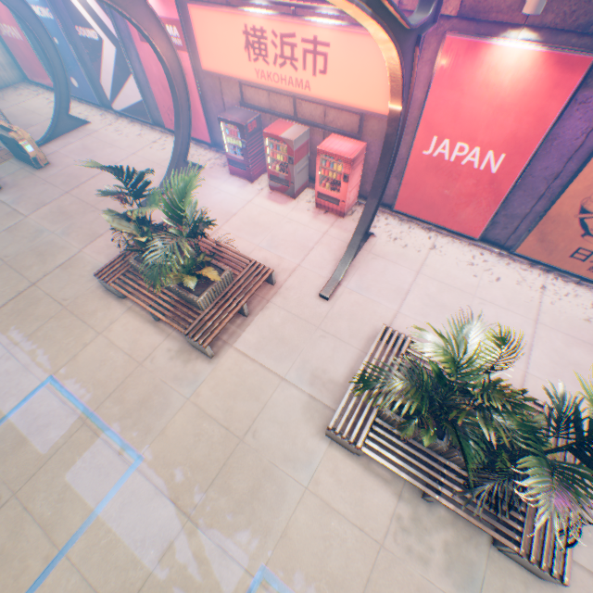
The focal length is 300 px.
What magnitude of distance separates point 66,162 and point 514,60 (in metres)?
14.9

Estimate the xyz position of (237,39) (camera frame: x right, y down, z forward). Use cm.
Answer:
(-163, -713, 822)

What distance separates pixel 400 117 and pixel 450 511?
7.63 m

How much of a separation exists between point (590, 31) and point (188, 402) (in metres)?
10.1

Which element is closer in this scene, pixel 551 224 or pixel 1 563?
pixel 1 563

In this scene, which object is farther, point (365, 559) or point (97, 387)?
point (97, 387)

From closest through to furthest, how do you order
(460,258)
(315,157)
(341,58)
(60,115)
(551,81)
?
(551,81) < (341,58) < (460,258) < (315,157) < (60,115)

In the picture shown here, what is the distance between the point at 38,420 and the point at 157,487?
3.11 meters

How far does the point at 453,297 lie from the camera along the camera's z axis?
7.82m

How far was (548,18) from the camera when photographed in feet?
17.0

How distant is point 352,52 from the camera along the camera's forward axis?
695cm

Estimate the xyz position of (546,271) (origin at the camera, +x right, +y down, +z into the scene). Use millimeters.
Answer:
(6922, -681, 8219)

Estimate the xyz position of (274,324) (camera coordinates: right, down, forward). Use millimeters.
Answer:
(-548, 711, 7465)

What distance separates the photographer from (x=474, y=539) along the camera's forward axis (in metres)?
5.00

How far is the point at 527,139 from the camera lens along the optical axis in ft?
21.1

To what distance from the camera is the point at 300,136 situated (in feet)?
29.1

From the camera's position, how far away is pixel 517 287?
7.97 meters

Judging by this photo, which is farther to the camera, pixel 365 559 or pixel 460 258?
pixel 460 258

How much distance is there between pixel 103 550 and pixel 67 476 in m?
1.54

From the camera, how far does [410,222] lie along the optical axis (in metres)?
9.51

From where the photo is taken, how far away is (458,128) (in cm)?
698

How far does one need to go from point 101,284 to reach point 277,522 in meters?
7.38

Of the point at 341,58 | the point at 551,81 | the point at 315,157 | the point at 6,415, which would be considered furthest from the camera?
the point at 315,157
